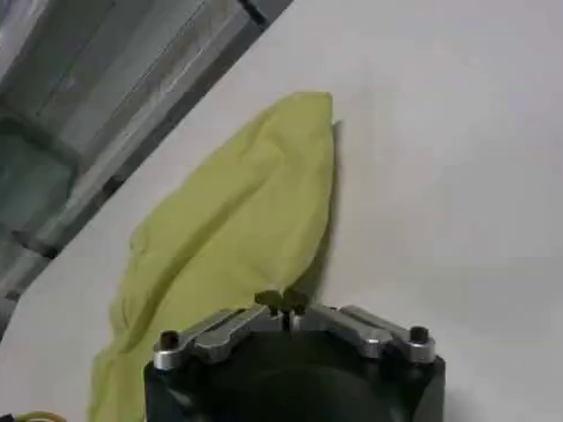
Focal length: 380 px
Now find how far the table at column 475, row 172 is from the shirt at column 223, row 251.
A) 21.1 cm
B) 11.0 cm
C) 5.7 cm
A
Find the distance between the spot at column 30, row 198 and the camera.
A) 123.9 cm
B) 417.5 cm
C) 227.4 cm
A
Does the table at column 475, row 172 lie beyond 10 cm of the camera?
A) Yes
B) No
A
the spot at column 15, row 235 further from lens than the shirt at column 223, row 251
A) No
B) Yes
B
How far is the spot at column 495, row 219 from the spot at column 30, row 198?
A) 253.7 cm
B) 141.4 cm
B
